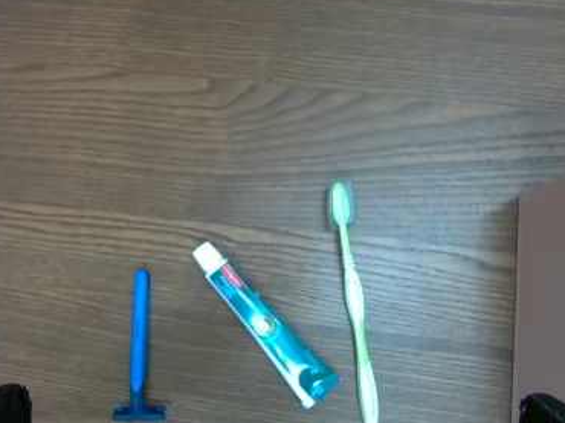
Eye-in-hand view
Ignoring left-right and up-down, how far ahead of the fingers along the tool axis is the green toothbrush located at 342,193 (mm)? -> 285mm
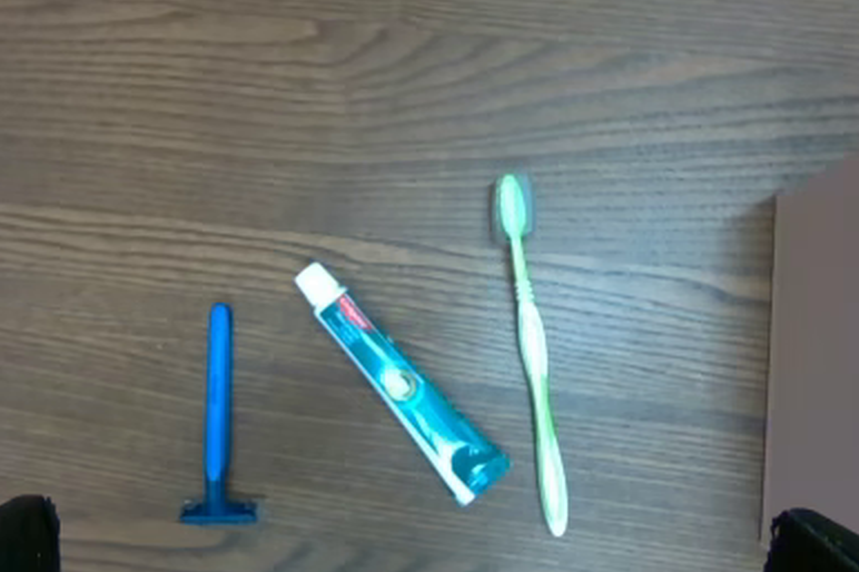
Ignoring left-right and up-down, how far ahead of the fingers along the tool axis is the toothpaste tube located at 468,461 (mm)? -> 220mm
